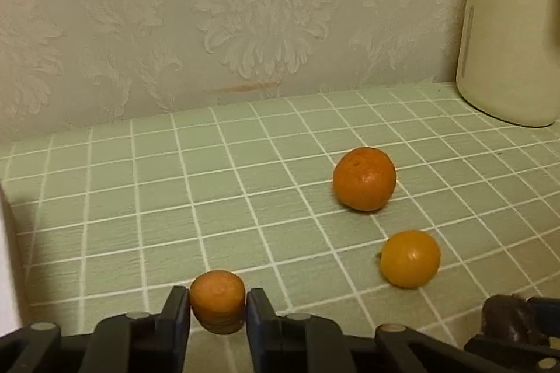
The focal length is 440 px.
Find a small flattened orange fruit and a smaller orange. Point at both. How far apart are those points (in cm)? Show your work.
Small flattened orange fruit: at (216, 301), depth ≈ 14.2 cm
Smaller orange: at (409, 258), depth ≈ 21.3 cm
Gap across the image ≈ 10.1 cm
Depth gap = 21.3 - 14.2 = 7.1 cm
Distance = √(gap across the image² + depth gap²) = √(10.1² + 7.1²) = 12.3 cm
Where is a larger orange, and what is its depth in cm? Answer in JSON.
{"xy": [364, 178], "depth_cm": 26.4}
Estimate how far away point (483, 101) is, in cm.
38.6
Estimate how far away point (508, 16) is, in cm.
32.1
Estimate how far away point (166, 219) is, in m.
0.290
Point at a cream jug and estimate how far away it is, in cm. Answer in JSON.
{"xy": [516, 8], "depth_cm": 31.1}
